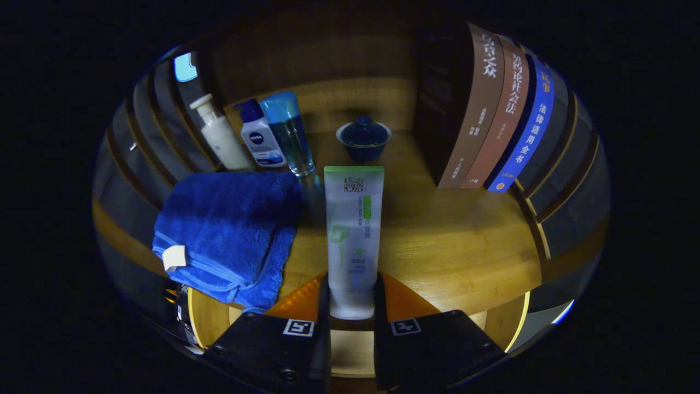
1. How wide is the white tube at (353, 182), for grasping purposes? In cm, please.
3.3 cm.
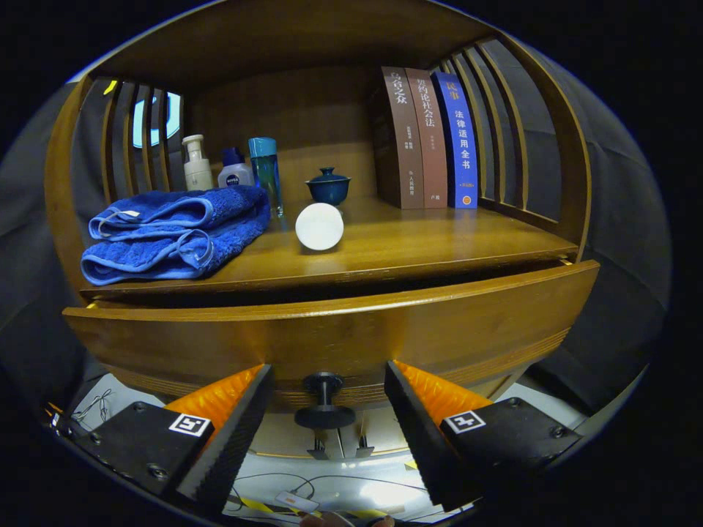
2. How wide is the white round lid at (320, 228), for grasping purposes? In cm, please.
3.5 cm.
